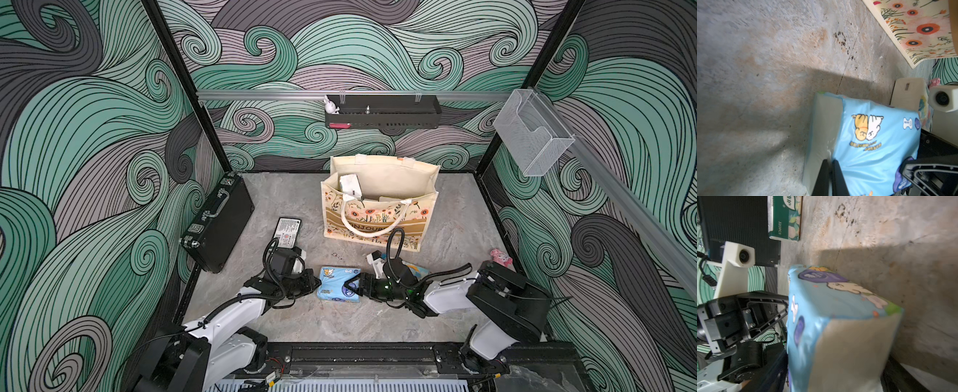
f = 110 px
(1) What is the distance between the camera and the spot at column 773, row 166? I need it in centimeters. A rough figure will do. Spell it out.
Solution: Ten centimetres.
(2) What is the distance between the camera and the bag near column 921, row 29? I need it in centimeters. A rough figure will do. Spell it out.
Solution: Nineteen centimetres.
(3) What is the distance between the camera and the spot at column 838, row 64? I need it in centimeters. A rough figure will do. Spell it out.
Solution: Fourteen centimetres.
